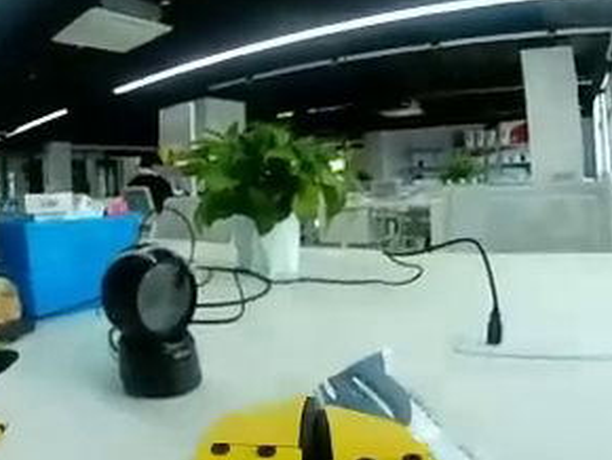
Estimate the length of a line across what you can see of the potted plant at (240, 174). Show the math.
Physical span ~ 26.5 cm
Endpoints: (196, 144), (306, 219)
Span in the image = sqrt((306 - 196)**2 + (219 - 144)**2) = 133 px
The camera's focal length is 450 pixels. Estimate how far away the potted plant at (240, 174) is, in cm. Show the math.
Distance = focal length * physical span / span in the image = 450 * 26.5 / 133 = 89.7 cm
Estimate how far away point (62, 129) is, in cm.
518.4
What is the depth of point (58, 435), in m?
0.264
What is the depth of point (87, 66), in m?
4.574
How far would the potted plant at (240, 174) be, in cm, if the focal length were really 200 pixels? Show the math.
Distance = focal length * physical span / span in the image = 200 * 26.5 / 133 = 39.8 cm
